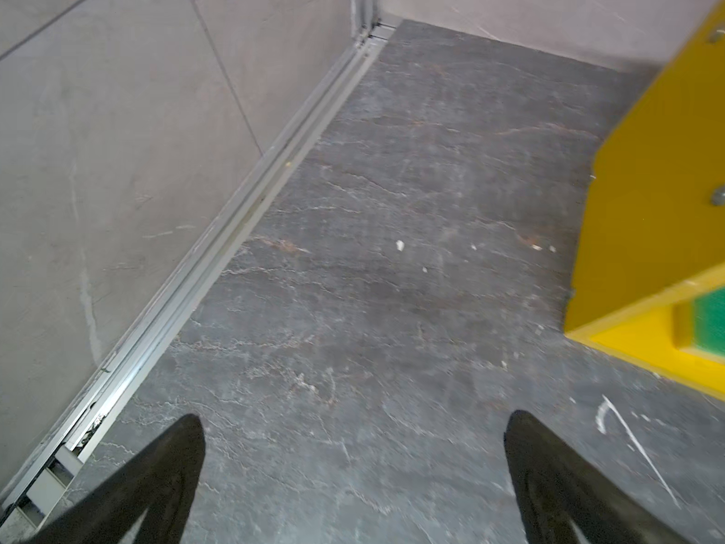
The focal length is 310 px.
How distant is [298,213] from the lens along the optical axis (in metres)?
0.33

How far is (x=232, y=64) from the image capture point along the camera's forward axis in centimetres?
32.6

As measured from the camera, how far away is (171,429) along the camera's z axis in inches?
3.33

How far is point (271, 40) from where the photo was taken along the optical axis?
0.36 meters

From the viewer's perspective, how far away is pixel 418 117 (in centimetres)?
37.6

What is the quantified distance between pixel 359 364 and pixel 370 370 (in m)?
0.01

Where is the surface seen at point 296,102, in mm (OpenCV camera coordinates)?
(-98, -234, 445)

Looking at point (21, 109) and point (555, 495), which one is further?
point (21, 109)

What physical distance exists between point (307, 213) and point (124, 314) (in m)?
0.22

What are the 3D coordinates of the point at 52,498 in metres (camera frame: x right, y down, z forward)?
(-0.260, 0.177, 0.260)

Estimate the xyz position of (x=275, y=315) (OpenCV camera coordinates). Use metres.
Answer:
(-0.083, 0.038, 0.292)

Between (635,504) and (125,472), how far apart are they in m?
0.11

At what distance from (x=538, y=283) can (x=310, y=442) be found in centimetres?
23.7

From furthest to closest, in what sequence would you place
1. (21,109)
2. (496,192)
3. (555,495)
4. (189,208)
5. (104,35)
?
(189,208)
(496,192)
(104,35)
(21,109)
(555,495)

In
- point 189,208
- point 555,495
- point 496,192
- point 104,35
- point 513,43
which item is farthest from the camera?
point 513,43

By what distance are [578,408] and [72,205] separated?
1.423 ft

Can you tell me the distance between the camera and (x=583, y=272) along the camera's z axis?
27.0cm

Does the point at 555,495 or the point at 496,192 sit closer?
the point at 555,495

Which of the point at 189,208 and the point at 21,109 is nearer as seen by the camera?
the point at 21,109

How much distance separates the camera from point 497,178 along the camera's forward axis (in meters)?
0.33

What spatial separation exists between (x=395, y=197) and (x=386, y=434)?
0.21m

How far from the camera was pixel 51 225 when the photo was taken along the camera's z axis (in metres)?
0.24

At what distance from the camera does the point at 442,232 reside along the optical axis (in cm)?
31.4
